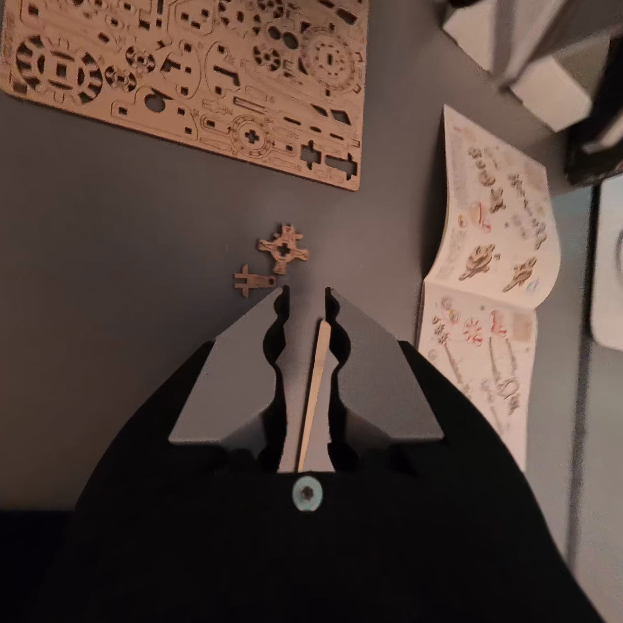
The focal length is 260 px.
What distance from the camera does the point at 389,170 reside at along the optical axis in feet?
0.63

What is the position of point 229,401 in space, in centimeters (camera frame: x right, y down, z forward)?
(-2.3, 2.5, 7.2)

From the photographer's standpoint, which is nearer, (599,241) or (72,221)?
(72,221)

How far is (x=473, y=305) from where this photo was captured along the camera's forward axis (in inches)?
8.65

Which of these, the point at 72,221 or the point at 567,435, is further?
the point at 567,435

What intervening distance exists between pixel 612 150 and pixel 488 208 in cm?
16.0

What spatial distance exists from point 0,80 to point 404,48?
0.799 feet

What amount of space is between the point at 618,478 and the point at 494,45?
0.48 m

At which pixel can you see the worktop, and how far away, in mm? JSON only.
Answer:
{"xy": [101, 269], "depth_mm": 127}

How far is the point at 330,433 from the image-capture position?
0.16m

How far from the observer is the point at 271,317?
0.11 meters

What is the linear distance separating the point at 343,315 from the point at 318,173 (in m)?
0.11

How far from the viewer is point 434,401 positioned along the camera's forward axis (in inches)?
2.85

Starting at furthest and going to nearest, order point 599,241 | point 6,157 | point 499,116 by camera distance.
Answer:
point 599,241
point 499,116
point 6,157

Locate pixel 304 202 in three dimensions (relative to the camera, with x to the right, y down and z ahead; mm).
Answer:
(-5, -69, 167)

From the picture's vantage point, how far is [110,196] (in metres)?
0.13

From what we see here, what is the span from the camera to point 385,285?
0.19 meters

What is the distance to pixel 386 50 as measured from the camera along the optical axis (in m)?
0.19
